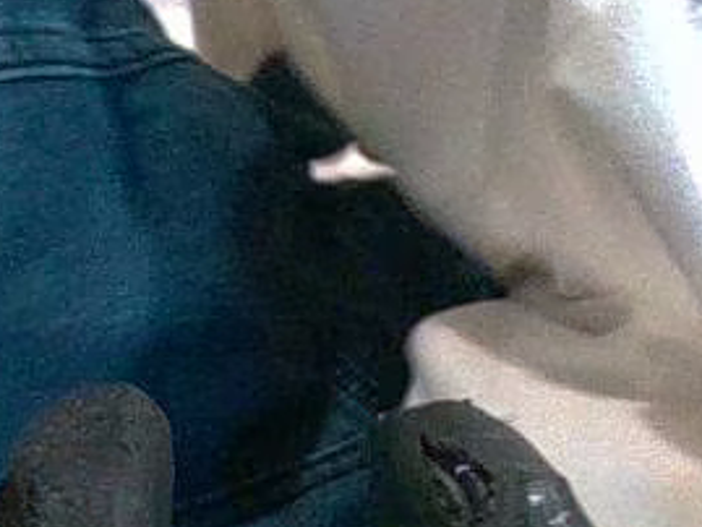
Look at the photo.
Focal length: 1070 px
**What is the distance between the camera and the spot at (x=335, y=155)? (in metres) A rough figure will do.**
0.30

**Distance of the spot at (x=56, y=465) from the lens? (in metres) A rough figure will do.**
0.08

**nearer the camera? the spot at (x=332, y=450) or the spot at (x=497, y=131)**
spot at (x=497, y=131)

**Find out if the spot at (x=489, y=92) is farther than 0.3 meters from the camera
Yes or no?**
no

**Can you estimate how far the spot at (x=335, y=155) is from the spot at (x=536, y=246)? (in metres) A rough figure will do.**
0.11

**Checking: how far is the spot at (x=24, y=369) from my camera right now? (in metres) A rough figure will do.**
0.20

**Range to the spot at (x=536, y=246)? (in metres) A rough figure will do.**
0.21

